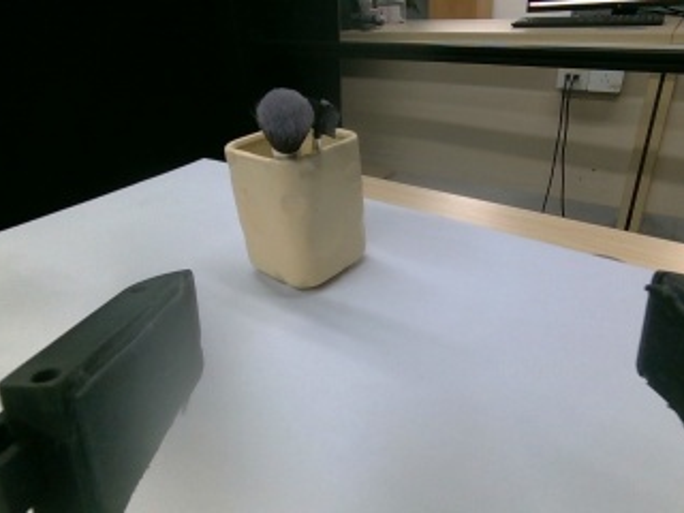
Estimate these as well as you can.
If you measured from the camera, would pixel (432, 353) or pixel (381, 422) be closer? pixel (381, 422)
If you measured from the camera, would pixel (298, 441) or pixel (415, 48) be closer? pixel (298, 441)
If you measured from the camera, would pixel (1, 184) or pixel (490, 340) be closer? pixel (490, 340)
